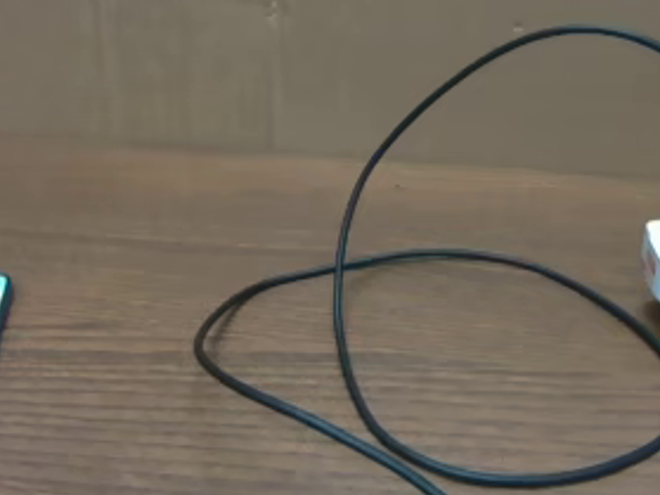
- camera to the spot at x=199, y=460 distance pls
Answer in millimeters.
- 347 mm
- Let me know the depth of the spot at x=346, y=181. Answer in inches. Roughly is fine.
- 24 in
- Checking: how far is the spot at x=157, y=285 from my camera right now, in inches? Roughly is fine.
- 19 in
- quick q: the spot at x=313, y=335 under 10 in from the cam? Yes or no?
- no
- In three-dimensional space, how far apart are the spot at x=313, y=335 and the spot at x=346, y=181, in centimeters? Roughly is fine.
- 20 cm
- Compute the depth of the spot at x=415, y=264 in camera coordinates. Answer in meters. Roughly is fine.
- 0.49 m
